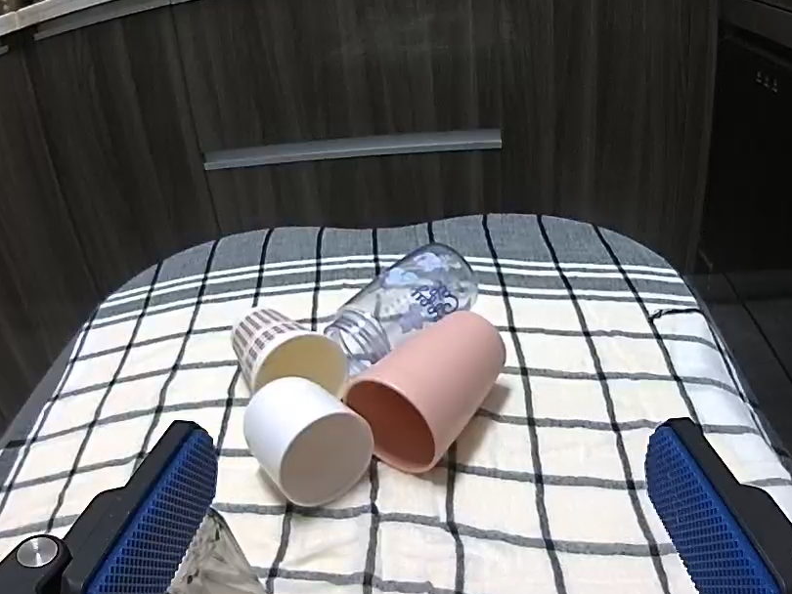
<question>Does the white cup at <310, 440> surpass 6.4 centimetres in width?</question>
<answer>Yes.</answer>
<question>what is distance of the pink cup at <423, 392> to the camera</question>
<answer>~35.0 centimetres.</answer>
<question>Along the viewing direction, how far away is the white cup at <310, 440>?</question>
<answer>~33.2 centimetres.</answer>
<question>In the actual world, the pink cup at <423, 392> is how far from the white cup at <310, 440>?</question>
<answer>~7.2 centimetres.</answer>
